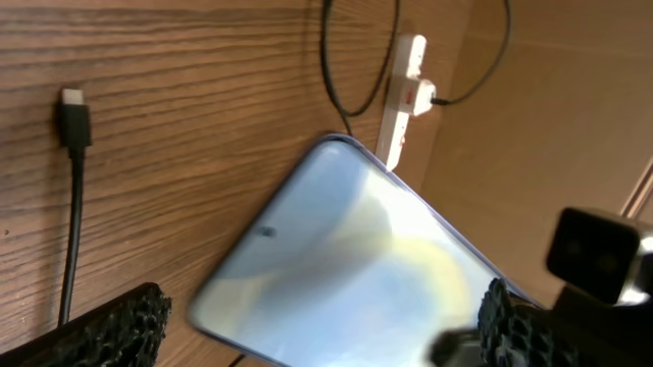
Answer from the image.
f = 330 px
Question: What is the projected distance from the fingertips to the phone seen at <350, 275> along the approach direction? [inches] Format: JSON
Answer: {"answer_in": 0.5}

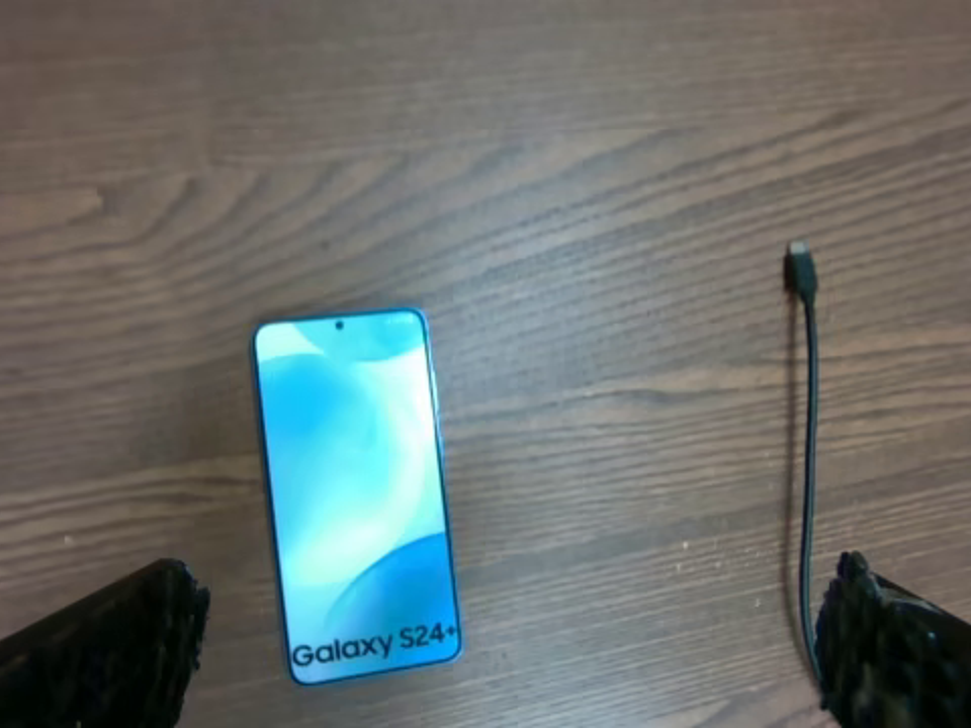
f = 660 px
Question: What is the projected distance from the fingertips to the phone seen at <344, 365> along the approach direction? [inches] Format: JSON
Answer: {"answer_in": 7.3}

